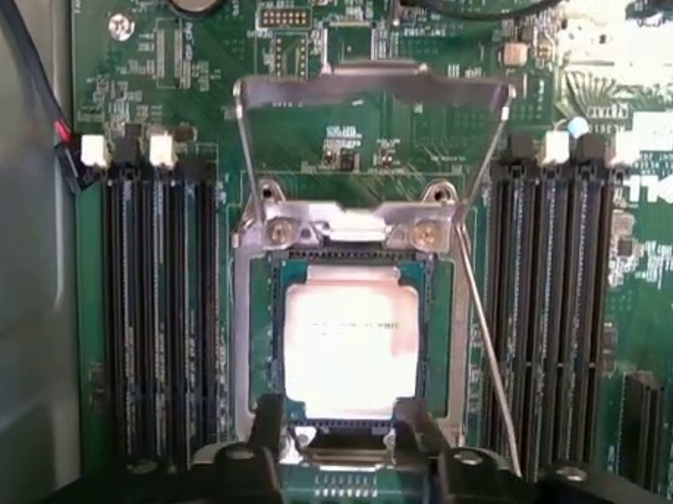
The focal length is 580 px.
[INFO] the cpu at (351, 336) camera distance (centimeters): 18
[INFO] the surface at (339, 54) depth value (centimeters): 18
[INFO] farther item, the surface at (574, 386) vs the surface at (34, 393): surface at (574, 386)
